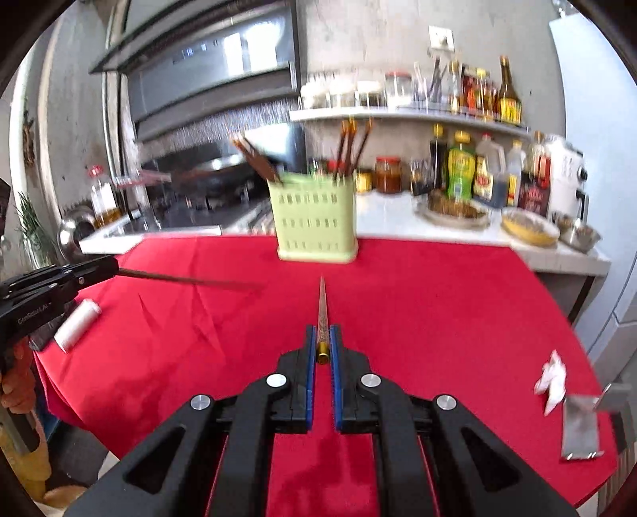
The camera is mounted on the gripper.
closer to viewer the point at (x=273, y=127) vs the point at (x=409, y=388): the point at (x=409, y=388)
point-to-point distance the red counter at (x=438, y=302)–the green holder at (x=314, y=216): 23.0 cm
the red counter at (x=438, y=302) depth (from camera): 30.5 cm
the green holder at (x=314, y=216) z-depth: 39.0 cm
